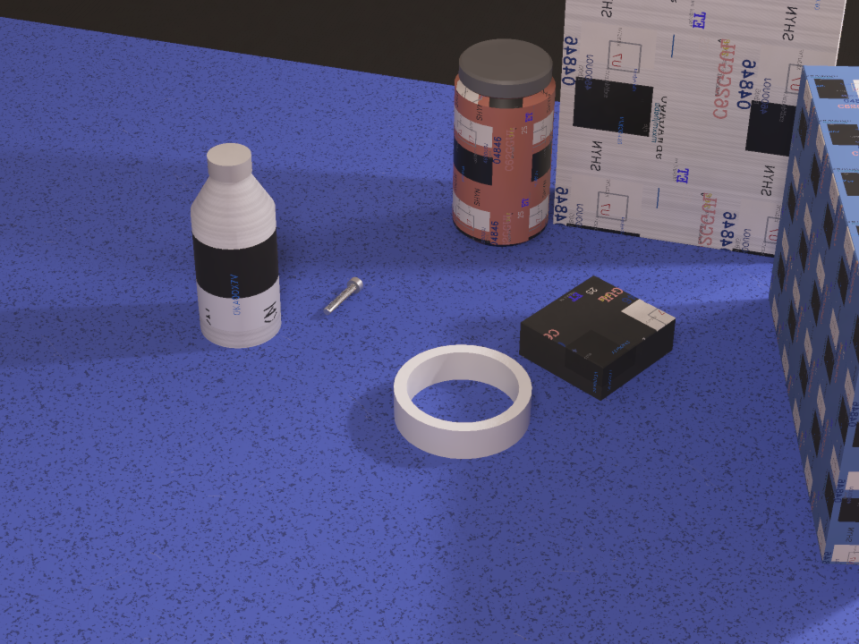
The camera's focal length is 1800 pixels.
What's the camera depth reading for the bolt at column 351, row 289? 1.33 m
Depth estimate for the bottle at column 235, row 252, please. 1.23 m
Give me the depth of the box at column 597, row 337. 1.24 m
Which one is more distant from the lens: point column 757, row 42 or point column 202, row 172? point column 202, row 172
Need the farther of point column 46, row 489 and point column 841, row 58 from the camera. point column 841, row 58
